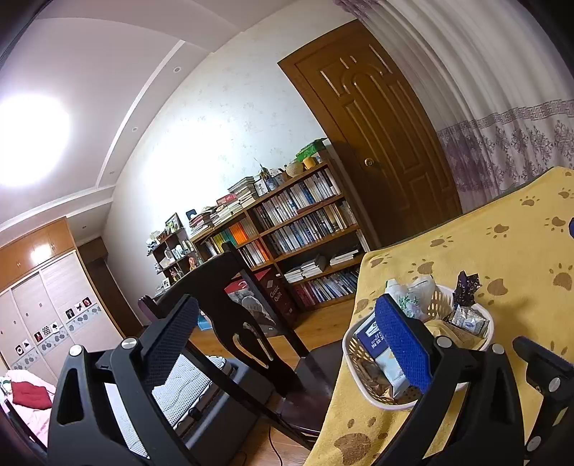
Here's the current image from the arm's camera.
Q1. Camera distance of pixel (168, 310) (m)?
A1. 0.476 m

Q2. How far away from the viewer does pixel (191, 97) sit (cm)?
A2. 197.8 cm

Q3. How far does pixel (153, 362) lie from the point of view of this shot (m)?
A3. 0.063 m

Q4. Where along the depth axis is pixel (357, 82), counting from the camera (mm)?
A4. 1382 mm

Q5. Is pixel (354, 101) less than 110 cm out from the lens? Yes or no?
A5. no

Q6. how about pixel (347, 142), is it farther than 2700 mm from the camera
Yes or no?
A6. no

